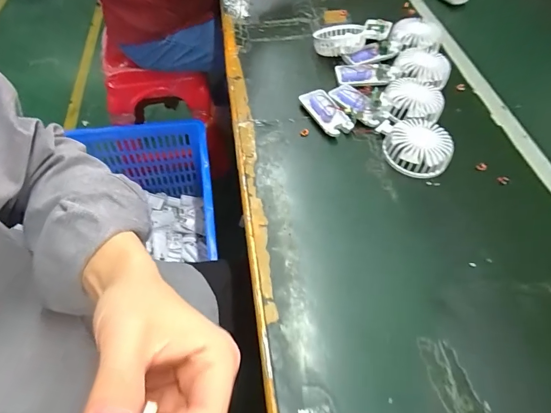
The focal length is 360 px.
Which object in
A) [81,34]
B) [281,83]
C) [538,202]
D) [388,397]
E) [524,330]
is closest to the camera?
[388,397]

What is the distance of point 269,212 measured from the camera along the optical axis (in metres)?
0.467

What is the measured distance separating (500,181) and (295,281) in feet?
1.029

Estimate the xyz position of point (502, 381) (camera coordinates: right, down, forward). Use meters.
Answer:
(0.217, 0.167, 0.376)

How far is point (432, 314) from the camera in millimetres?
412

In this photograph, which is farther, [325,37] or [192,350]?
[325,37]

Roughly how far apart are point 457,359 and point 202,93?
866 mm

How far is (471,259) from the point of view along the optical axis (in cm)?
44.4

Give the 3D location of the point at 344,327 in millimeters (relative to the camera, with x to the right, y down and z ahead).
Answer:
(72, 128, 399)

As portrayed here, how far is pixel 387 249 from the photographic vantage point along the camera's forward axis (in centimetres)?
44.9

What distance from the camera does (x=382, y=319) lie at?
0.406 metres

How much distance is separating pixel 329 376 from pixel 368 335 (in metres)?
0.060

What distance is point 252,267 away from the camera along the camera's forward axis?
43.4cm

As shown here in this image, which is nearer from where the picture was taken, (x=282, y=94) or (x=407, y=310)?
(x=407, y=310)

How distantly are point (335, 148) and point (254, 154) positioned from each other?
0.119 metres

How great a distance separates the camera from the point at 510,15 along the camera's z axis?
775mm

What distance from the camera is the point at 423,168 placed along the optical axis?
0.497m

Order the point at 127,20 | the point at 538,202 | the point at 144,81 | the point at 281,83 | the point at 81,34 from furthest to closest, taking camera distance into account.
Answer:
the point at 81,34 > the point at 144,81 > the point at 127,20 > the point at 281,83 > the point at 538,202

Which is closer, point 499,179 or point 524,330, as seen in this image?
point 524,330

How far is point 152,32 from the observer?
805mm

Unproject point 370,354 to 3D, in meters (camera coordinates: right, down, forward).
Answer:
(0.095, 0.150, 0.386)

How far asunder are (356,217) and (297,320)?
0.152 m

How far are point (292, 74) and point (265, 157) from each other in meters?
0.184
